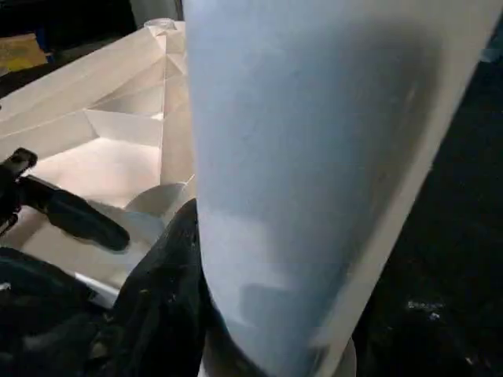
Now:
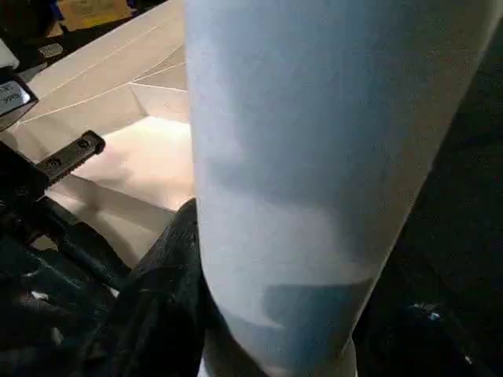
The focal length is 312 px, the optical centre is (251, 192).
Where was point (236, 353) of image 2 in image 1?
on the gripper
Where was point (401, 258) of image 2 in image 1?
on the gripper
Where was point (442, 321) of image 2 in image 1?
on the gripper
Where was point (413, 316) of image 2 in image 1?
on the gripper
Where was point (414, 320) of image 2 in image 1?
on the gripper
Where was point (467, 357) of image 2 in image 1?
on the gripper
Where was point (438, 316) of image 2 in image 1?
on the gripper
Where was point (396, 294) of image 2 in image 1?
on the gripper
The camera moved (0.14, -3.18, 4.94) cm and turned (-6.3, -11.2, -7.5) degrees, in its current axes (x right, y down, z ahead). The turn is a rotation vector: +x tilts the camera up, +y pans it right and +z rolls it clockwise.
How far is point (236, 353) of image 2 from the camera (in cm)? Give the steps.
In image 1: it moves with the camera, so can't triangulate
Depth by eye ≈ 7.5 cm
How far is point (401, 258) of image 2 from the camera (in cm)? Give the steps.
In image 1: it moves with the camera, so can't triangulate
Depth by eye ≈ 7.1 cm
